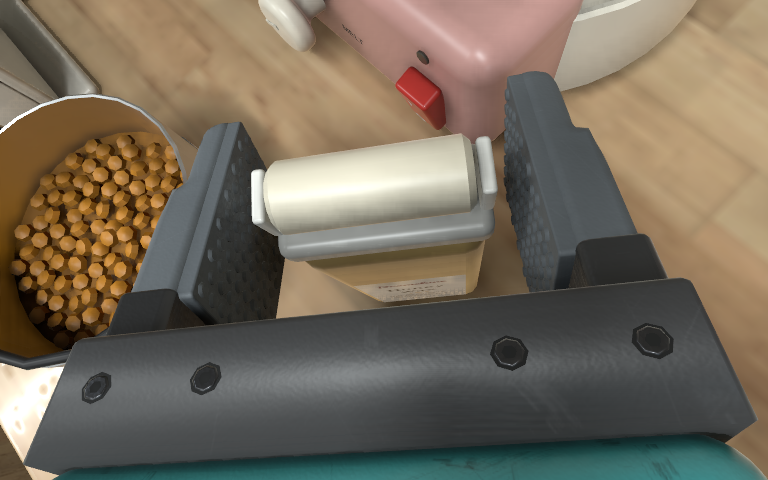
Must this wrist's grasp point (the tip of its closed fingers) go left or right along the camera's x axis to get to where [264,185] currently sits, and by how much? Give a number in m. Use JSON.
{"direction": "left", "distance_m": 0.024}

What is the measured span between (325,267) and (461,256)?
1.36 inches

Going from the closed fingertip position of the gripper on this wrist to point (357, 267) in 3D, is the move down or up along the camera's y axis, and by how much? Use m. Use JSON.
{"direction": "down", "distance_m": 0.030}

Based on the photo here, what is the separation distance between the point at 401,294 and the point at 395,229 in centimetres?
8.5

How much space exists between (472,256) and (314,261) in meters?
0.04

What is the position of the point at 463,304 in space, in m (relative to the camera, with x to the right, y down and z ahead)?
(0.011, 0.009, 0.068)

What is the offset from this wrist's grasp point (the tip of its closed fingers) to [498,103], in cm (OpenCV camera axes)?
(4.4, -2.8, 4.9)

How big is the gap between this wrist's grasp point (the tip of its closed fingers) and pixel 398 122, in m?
0.12

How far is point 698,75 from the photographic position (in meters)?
0.22

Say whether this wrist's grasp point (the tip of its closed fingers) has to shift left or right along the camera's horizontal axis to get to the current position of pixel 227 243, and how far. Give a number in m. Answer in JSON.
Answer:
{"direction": "left", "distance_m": 0.034}

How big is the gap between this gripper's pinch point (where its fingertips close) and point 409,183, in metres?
0.04

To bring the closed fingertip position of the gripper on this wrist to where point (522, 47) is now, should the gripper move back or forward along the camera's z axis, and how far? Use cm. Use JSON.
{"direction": "forward", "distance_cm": 2.8}

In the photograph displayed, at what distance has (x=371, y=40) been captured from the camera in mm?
202

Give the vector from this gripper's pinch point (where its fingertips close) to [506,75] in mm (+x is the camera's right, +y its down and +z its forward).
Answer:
(42, -33, 32)

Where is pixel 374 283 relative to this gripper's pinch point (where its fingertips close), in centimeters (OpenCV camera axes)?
(-0.3, 3.7, 2.3)

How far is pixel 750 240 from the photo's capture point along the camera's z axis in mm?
199

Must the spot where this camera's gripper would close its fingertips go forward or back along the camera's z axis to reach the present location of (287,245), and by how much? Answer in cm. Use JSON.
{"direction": "back", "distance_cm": 2.2}

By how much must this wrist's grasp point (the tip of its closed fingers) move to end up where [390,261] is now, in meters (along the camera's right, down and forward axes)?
(0.002, 0.029, -0.012)

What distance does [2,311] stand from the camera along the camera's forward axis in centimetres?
18.3

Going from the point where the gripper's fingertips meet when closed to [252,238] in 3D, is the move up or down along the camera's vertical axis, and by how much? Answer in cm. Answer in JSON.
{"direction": "down", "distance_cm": 2.3}
